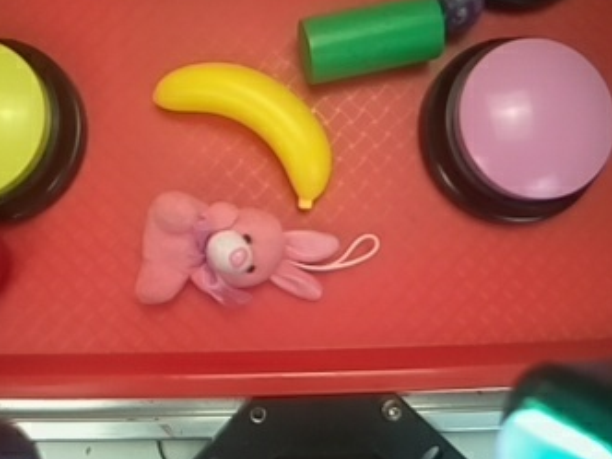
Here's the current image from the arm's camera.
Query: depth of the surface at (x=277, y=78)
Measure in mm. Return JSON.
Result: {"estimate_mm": 289}
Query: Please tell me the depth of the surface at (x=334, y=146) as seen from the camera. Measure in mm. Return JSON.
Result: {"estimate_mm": 289}
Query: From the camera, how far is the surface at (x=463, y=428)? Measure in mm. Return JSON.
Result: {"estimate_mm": 283}
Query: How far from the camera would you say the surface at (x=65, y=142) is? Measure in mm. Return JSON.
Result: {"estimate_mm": 266}
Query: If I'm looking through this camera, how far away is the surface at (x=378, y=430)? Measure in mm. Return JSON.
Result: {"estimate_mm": 266}
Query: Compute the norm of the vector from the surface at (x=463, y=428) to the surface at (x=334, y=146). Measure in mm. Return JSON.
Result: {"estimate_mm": 145}
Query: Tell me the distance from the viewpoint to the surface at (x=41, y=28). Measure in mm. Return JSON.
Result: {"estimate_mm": 285}
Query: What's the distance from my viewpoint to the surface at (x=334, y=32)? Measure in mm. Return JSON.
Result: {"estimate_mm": 263}
